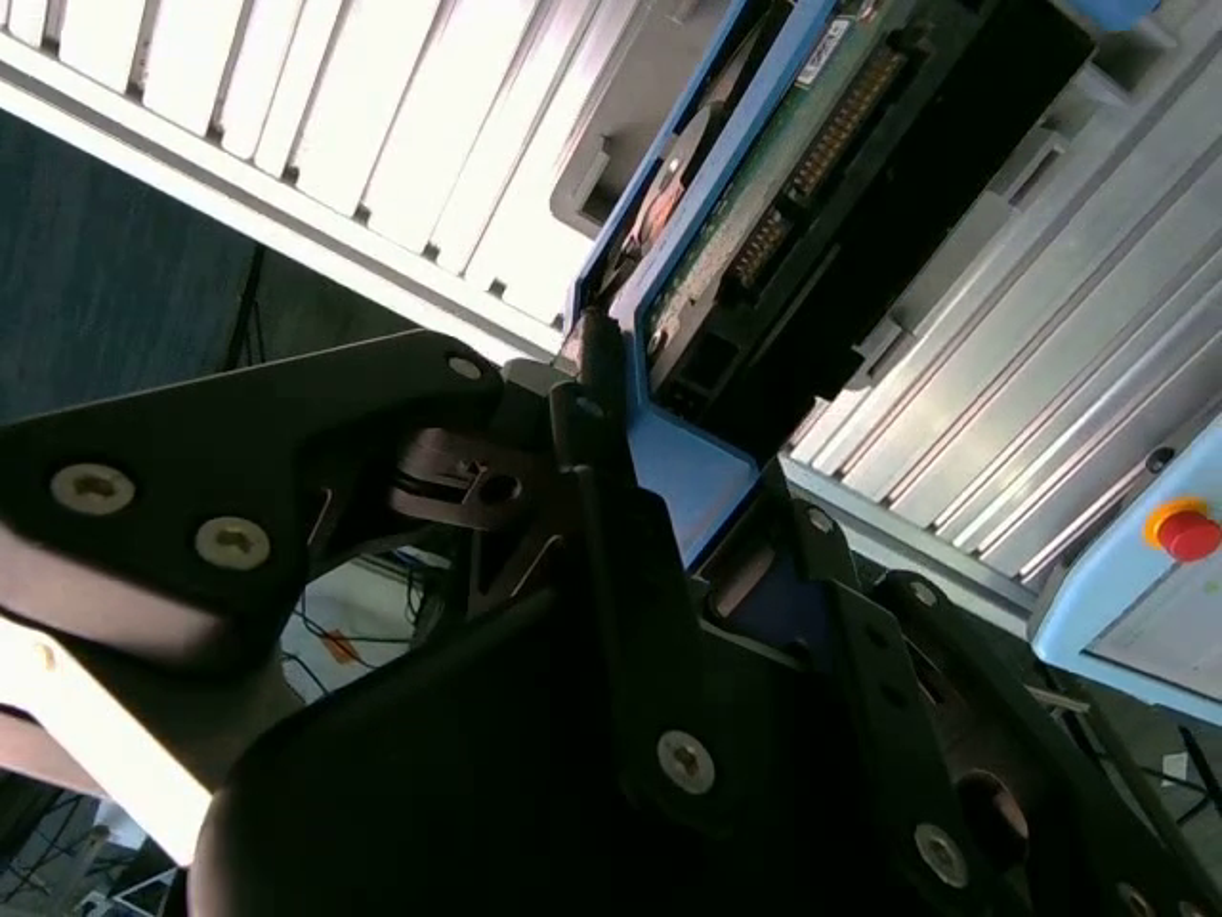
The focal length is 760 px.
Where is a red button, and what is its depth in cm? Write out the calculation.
Pixel: (1190, 535)
Opposite edges: (1172, 516), (1210, 554)
Span in the image = √((1210 − 1172)² + (554 − 516)²) = 54 px
Physical span ≈ 2.9 cm
Depth = focal length × physical span / span in the image = 760 × 2.9 / 54 = 40.8 cm
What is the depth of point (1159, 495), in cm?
43.1
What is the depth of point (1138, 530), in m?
0.443
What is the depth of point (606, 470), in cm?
10.1
